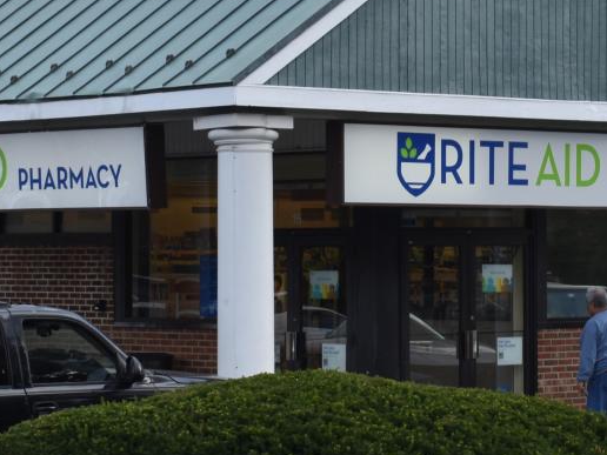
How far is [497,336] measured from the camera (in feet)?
65.8

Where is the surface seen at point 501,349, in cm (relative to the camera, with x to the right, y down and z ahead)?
(216, 133, 2009)

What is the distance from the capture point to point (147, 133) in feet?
55.6

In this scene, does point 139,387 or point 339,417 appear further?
point 139,387

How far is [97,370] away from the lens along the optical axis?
13457 millimetres

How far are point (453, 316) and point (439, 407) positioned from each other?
314 inches

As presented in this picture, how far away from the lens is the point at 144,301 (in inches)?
797

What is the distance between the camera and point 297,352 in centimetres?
1945

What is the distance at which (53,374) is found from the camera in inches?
522

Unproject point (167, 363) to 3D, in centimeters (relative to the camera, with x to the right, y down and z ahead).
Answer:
(-145, 145, 1960)

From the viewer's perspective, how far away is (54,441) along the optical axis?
1085 cm

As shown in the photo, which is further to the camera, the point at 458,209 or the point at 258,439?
the point at 458,209

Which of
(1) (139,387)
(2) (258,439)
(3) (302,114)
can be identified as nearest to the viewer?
(2) (258,439)

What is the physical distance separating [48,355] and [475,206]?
21.4 feet

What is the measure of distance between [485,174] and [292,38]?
2804mm

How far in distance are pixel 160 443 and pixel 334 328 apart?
886 cm

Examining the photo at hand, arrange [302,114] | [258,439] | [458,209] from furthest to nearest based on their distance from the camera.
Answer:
[458,209], [302,114], [258,439]

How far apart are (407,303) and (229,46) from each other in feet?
13.3

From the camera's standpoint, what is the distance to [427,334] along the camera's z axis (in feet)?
63.8

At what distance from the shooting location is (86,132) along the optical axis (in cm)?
1750

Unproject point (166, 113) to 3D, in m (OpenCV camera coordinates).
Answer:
(-1.24, -1.04, 16.63)

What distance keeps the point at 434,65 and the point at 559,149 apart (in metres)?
1.92
